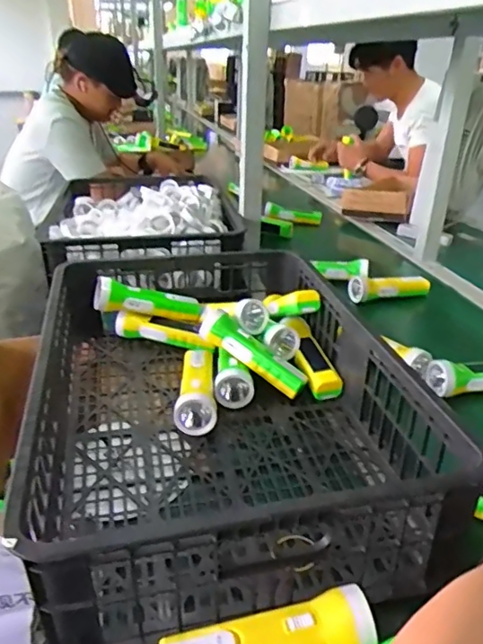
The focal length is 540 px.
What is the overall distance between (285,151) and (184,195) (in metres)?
1.210

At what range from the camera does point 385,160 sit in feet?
8.043

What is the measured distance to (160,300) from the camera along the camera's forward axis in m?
0.884

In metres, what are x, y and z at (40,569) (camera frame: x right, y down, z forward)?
(-0.142, 0.176, 0.384)

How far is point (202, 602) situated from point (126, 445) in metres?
0.232

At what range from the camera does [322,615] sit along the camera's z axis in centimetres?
43.7

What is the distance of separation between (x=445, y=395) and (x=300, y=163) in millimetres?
1783

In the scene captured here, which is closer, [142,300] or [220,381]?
[220,381]

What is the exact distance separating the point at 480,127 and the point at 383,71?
2.493 feet

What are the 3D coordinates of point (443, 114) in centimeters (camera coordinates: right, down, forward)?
(44.9, -46.0, 120.9)

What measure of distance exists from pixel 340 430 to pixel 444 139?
2.674 ft

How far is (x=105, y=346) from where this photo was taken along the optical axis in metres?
0.880

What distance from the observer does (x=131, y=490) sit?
0.603 m

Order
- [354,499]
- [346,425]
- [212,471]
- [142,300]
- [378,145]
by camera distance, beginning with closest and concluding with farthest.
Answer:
1. [354,499]
2. [212,471]
3. [346,425]
4. [142,300]
5. [378,145]

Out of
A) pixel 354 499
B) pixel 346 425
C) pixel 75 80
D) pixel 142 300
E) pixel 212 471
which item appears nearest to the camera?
pixel 354 499

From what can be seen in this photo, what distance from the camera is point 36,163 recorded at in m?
1.465

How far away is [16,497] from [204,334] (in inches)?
16.08

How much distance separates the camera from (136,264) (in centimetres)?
85.8

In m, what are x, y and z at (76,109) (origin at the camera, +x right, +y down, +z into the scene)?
(-0.466, -0.602, 1.549)

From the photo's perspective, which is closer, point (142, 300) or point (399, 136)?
point (142, 300)

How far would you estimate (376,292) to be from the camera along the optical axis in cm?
110.9

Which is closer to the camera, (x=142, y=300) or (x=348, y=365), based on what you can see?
(x=348, y=365)

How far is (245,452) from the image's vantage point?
672 mm
